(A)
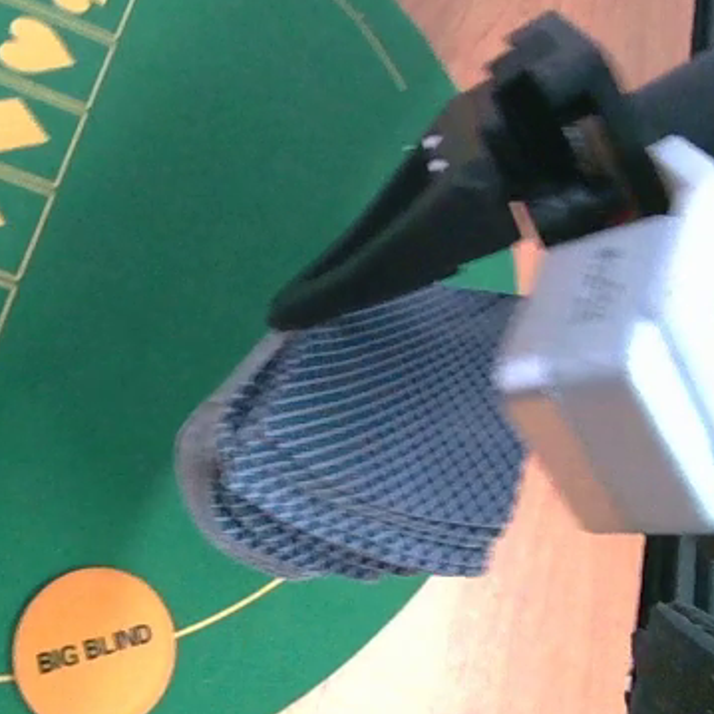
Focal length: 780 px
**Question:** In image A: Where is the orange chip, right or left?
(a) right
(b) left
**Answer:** (b)

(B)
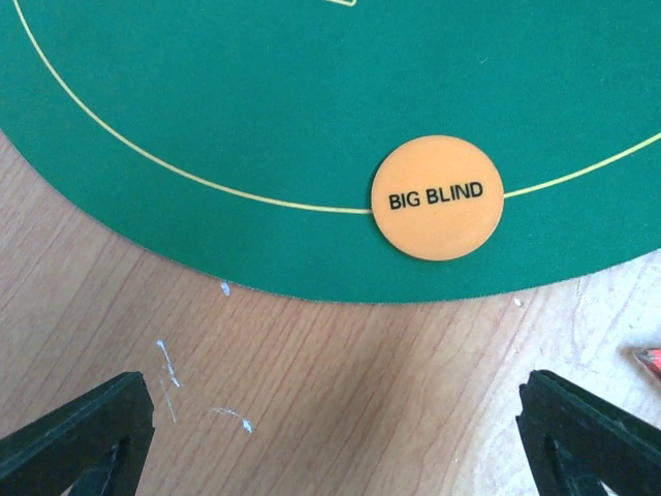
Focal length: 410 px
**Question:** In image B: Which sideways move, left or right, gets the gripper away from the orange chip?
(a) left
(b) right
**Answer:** (a)

